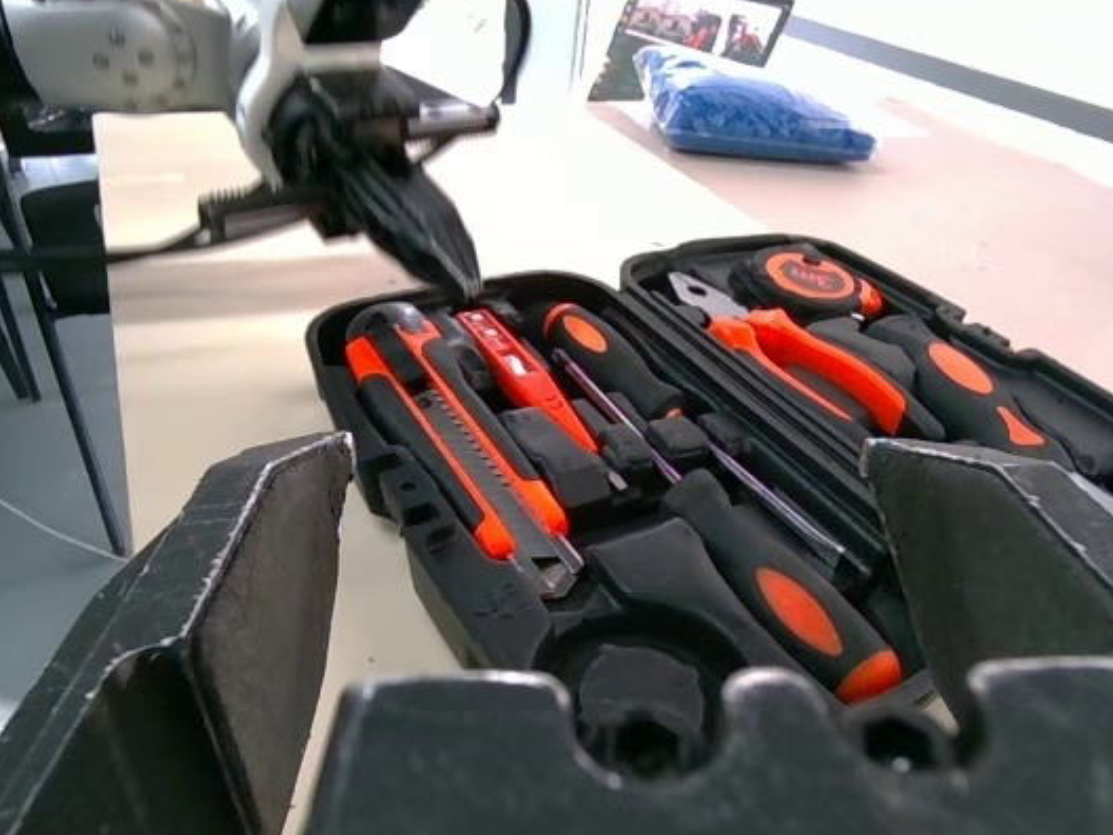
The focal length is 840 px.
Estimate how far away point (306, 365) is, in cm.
35.6
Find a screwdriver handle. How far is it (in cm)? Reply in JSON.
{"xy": [791, 599], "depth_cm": 23.9}
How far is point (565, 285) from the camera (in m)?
0.386
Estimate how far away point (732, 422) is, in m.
0.314
